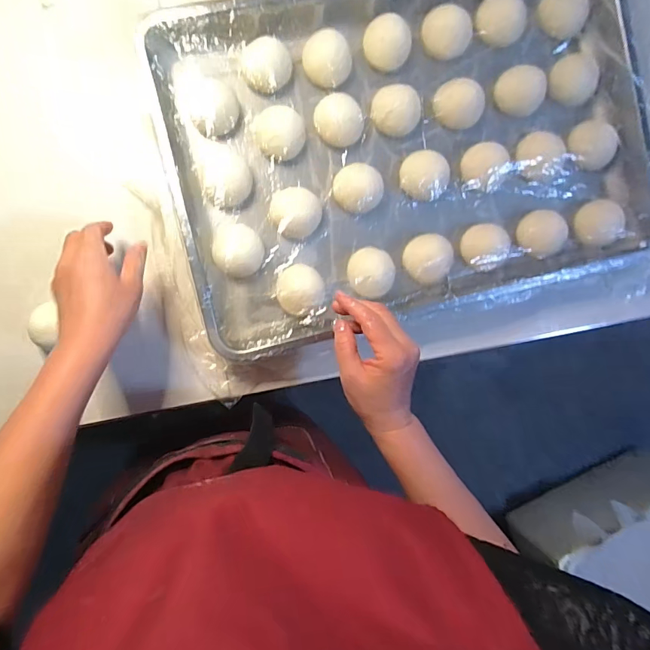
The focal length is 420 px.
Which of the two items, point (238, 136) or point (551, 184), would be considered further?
point (551, 184)

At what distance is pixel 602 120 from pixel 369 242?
0.338 meters

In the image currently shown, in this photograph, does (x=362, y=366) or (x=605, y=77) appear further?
(x=605, y=77)

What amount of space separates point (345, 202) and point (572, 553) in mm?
1464

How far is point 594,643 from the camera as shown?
216mm

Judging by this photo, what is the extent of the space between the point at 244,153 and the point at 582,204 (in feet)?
1.485

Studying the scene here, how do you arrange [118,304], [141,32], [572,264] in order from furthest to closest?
[572,264], [141,32], [118,304]

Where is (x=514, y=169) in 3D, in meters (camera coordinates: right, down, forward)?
(0.234, -0.196, 0.537)

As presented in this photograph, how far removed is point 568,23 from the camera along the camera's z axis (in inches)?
20.87

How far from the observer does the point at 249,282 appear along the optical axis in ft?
1.681

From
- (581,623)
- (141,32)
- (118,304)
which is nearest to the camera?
(581,623)

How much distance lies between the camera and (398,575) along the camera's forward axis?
23.5cm

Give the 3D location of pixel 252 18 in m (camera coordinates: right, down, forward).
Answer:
(-0.083, -0.346, 0.451)

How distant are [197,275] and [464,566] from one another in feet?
1.185

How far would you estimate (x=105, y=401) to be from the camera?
1.595 feet

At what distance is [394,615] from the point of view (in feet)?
0.705

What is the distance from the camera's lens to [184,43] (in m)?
0.439

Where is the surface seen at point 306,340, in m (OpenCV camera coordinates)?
(-0.024, 0.016, 0.489)

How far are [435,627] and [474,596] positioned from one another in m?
0.028

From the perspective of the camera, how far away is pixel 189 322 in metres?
0.507

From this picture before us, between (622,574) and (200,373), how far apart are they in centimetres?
160.2

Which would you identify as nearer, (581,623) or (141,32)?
(581,623)

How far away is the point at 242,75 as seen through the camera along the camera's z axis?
0.457 m
